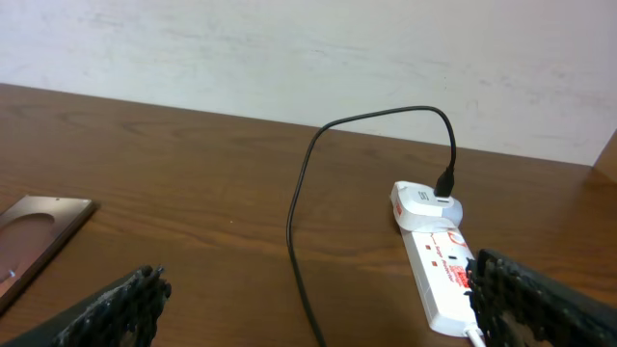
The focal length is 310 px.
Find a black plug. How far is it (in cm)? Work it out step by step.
Location: (444, 186)
Endpoints: (440, 197), (450, 167)
Apparent size = √((450 − 440)² + (197 − 167)²) = 32 px
Real size ≈ 3.6 cm
Distance = focal length × real size ÷ apparent size = 310 × 3.6 ÷ 32 = 34.9 cm
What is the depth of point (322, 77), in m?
0.571
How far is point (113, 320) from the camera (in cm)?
7.7
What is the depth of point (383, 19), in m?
0.519
